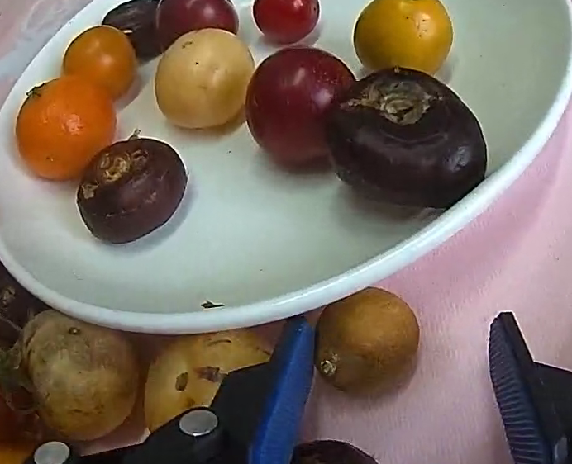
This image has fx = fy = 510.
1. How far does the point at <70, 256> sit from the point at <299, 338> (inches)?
4.2 inches
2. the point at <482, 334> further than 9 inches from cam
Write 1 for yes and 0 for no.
0
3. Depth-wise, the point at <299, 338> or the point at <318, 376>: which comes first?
the point at <299, 338>
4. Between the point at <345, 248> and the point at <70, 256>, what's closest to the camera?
the point at <345, 248>
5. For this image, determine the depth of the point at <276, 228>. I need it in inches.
6.5 inches
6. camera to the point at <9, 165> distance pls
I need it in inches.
7.9 inches
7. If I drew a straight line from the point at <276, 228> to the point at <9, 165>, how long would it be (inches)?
5.1 inches
